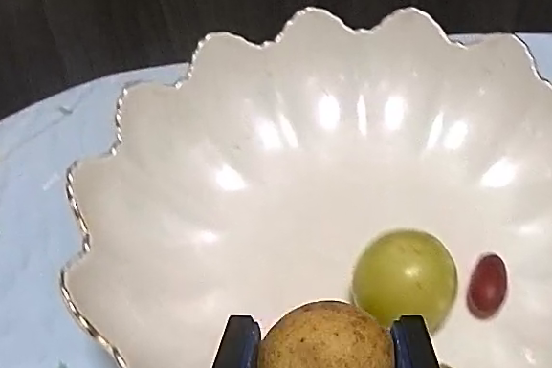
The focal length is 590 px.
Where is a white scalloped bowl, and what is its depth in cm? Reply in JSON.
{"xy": [243, 186], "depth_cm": 32.7}
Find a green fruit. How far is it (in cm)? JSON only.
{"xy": [408, 273], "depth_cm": 24.5}
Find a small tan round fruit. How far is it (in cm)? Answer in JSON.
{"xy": [328, 359], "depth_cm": 10.5}
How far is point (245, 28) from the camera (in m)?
0.653
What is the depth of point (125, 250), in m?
0.262
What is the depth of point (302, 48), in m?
0.346
